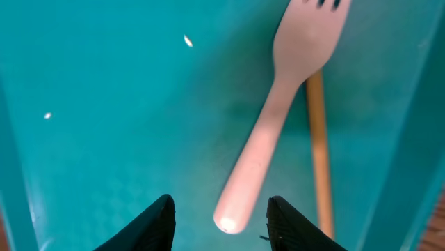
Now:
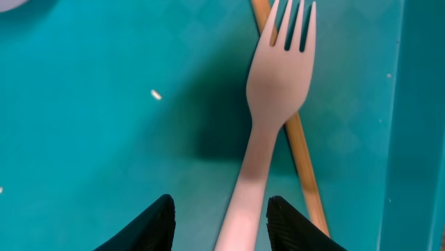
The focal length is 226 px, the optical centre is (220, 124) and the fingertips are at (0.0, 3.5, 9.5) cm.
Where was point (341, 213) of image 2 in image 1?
[345, 172]
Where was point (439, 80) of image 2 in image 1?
out of view
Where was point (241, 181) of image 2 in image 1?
[256, 129]
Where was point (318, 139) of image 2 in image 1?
[336, 99]
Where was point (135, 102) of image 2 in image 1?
[169, 47]
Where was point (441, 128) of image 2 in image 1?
out of view
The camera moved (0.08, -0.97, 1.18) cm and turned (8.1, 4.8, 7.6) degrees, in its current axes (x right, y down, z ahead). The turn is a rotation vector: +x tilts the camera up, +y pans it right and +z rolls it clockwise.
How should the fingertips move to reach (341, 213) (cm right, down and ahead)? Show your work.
Match in image 1: (345, 172)
Lens distortion: small
Corrected for the turn = (345, 172) rotated by (-8.1, -4.8, -7.6) degrees = (332, 188)
Disparity in y = 188 - 213 = -25 px
Pixels from centre = 188 - 124 = 64 px
Depth = (focal length × move down - pixels from centre × move ahead) / disparity = (226 × (-0.97) - 64 × 1.18) / (-25) = (-219.22 - 75.52) / (-25) = -294.74 / (-25) = 11.8 cm
Right of the camera = (x - centre x) × depth / focal length = (341 - 220) × 11.8 / 226 = 6.3 cm
Down from the camera = (y - centre y) × depth / focal length = (213 - 124) × 11.8 / 226 = 4.6 cm
From the fingertips = (right, down, depth) - fingertips = (6.3, 4.6, 11.8) - (0.0, 3.5, 9.5) = (6.3, 1.1, 2.3) cm
Between the fingers? no
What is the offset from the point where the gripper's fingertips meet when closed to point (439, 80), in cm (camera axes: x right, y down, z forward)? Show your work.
Match in image 1: out of view, so can't triangulate
Depth by eye ≈ 9.0 cm
Right of the camera = (x - centre x) × depth / focal length = (439 - 220) × 9.0 / 226 = 8.7 cm
Down from the camera = (y - centre y) × depth / focal length = (80 - 124) × 9.0 / 226 = -1.8 cm
From the fingertips = (right, down, depth) - fingertips = (8.7, -1.8, 9.0) - (0.0, 3.5, 9.5) = (8.7, -5.3, -0.5) cm
Between the fingers? no
